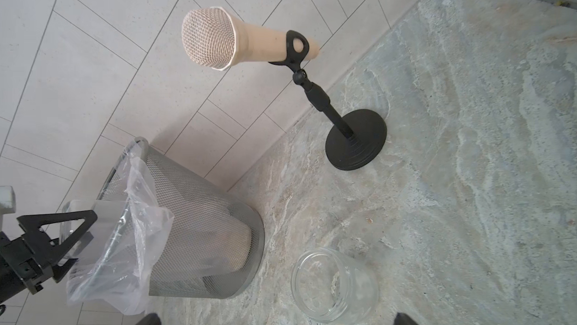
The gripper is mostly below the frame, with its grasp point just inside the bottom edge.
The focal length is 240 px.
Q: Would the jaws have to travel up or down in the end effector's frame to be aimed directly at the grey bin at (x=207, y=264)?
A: Down
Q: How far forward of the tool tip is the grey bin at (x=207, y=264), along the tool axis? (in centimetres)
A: About 27.1 centimetres
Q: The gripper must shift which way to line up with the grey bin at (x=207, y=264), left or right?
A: Left
